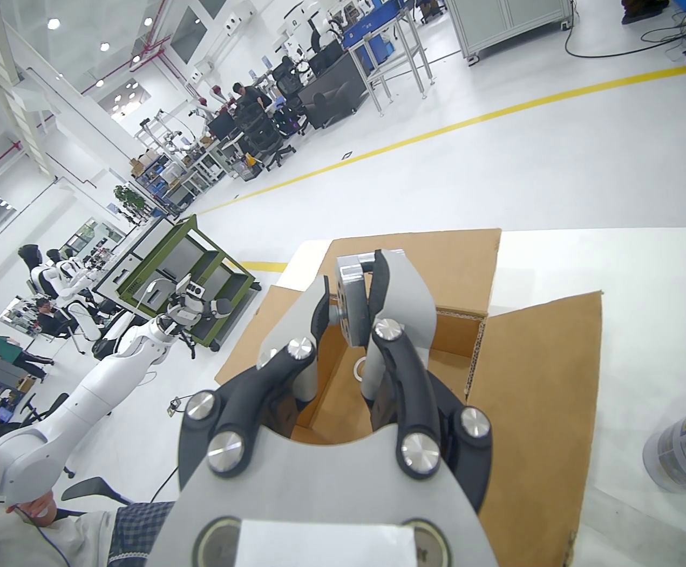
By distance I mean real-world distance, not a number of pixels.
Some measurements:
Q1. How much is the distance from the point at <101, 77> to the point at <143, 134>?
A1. 1.48m

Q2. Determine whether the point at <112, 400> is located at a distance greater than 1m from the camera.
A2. No

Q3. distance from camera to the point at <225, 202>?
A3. 4.67m

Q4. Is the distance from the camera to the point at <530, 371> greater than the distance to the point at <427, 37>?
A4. No

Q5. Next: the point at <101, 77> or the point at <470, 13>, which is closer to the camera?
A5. The point at <470, 13>

